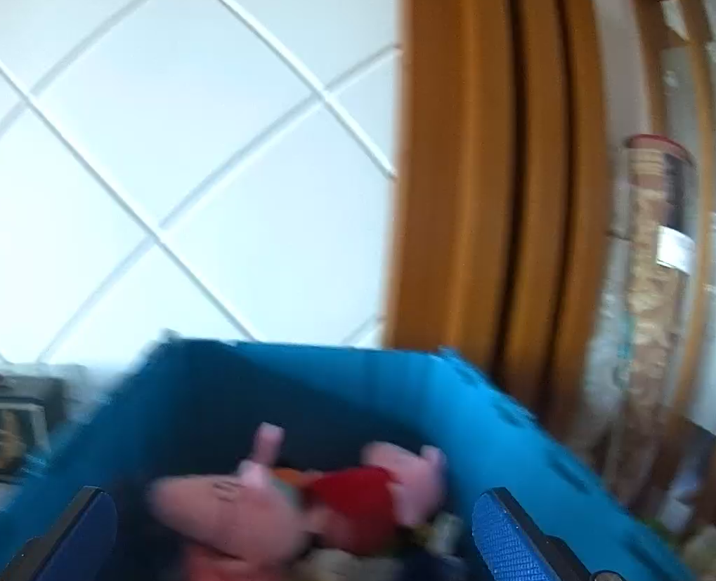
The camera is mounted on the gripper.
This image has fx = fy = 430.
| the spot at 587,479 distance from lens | 262 mm |
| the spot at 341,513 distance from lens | 369 mm |
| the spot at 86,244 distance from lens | 691 mm |
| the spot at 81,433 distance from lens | 257 mm |
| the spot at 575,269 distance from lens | 833 mm |
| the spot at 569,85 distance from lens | 796 mm |
